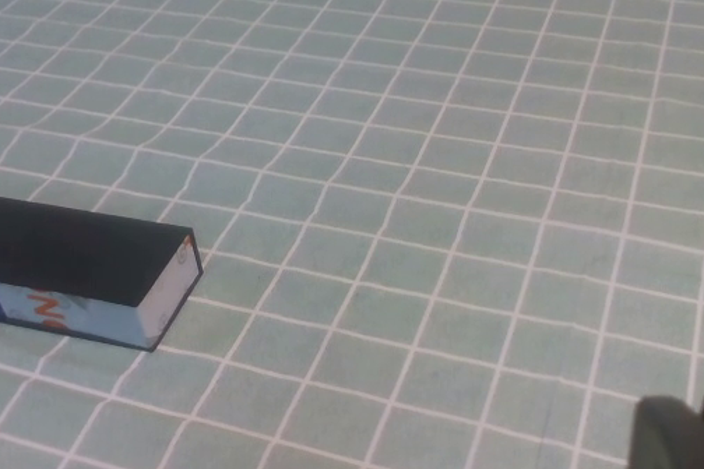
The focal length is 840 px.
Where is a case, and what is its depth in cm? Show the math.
Pixel: (50, 270)
Opposite edges: (51, 331), (71, 210)
Apparent size = √((71 − 51)² + (331 − 210)²) = 123 px
True size ≈ 7.4 cm
Depth = focal length × true size / apparent size = 840 × 7.4 / 123 = 50.5 cm
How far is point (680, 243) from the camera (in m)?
0.528
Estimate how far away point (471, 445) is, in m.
0.430
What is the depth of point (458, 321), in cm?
49.0
